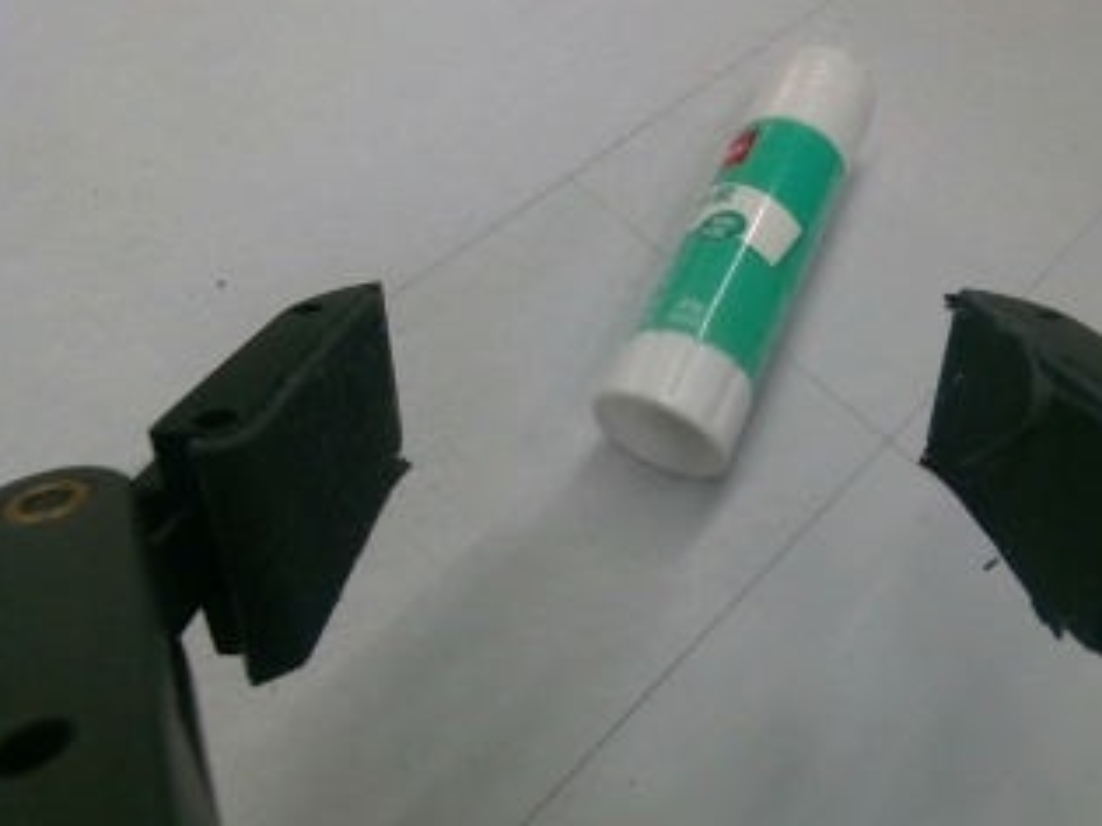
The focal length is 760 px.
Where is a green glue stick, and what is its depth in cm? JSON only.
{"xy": [673, 397], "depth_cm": 12.2}
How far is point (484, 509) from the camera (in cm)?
13.6
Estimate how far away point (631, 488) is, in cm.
13.9
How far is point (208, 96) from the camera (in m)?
0.185
